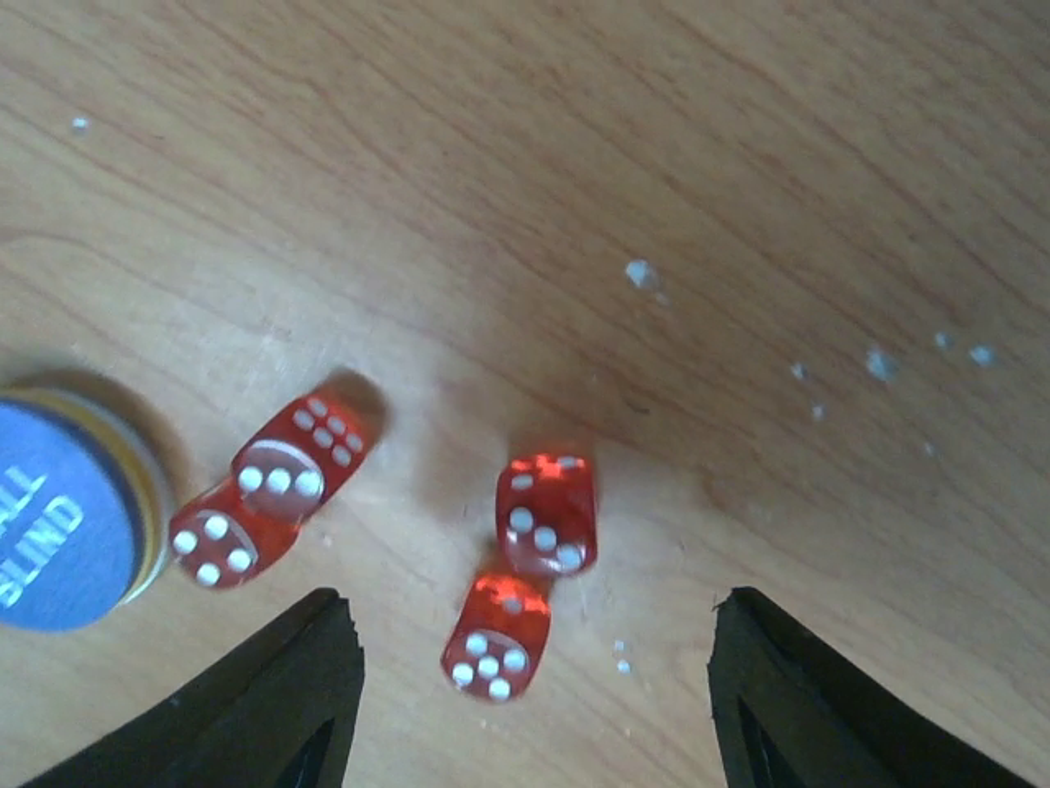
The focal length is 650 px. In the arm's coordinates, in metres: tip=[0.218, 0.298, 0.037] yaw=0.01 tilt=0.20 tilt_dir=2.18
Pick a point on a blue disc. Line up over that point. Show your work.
Blue disc: pixel (71, 534)
Where the gripper would land: (539, 586)
Error right in the image ≈ -0.086 m
Error up in the image ≈ 0.003 m
Image right, in the arm's axes = (cos(yaw), sin(yaw)) = (cos(0.01), sin(0.01)) = (1.000, 0.010)
Image up, in the arm's axes = (-sin(yaw), cos(yaw)) = (-0.010, 1.000)
Move = error right · image right + error up · image up = -0.086 · (1.000, 0.010) + 0.003 · (-0.010, 1.000) = (-0.086, 0.002) m
New position = tip + move = (0.218, 0.298) + (-0.086, 0.002) = (0.132, 0.300) m
Distance to move = √((-0.086)² + 0.002²) = 0.086 m
Already lined up (within 0.02 m)? 0.086 ≥ 0.02, so no
